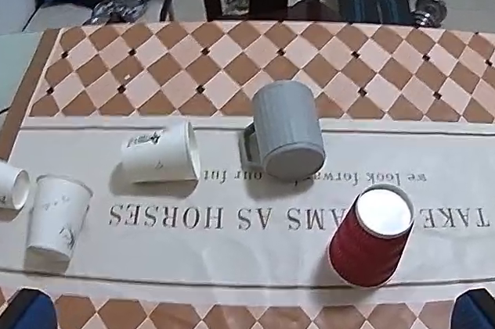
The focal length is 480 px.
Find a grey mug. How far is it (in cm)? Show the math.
Location: (284, 145)
Edge pixels: (271, 84), (288, 180)
Size in the image = sqrt((288 - 271)^2 + (180 - 84)^2) = 97 px
Real size ≈ 11.7 cm
Distance = focal length * real size / size in the image = 480 * 11.7 / 97 = 57.9 cm
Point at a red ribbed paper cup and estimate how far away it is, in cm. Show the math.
Location: (366, 248)
Edge pixels: (342, 220), (403, 250)
Size in the image = sqrt((403 - 342)^2 + (250 - 220)^2) = 68 px
Real size ≈ 6.8 cm
Distance = focal length * real size / size in the image = 480 * 6.8 / 68 = 48.0 cm
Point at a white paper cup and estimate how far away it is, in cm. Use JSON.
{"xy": [62, 202], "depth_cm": 50.5}
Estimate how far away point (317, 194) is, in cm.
57.7
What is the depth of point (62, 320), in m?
0.48
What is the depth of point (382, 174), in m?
0.59
